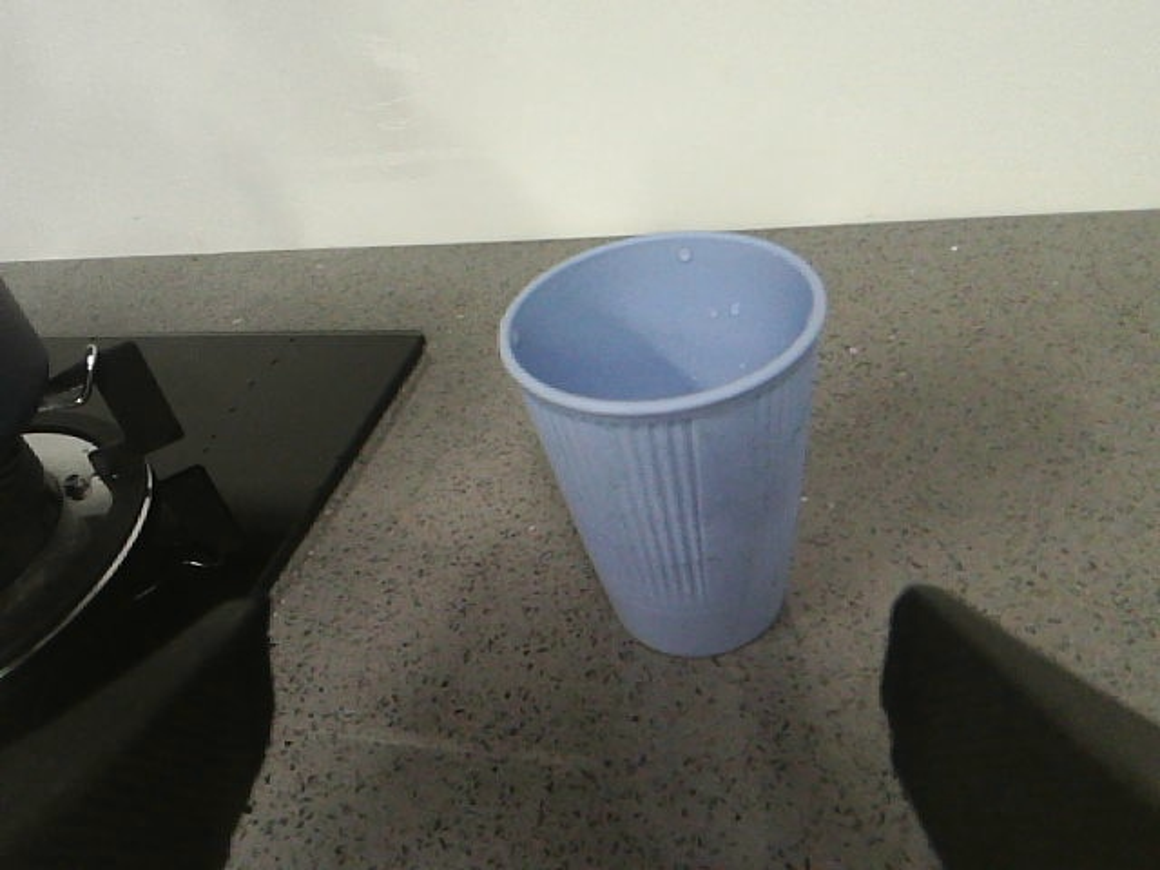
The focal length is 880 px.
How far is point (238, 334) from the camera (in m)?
0.460
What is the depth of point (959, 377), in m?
0.350
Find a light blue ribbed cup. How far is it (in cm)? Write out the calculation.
Pixel: (658, 352)
Edges: (622, 623), (674, 235)
Size in the image = sqrt((674 - 622)**2 + (623 - 235)**2) = 391 px
Physical size ~ 11.6 cm
Distance from the camera = focal length * physical size / size in the image = 880 * 11.6 / 391 = 26.1 cm
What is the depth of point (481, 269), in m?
0.486
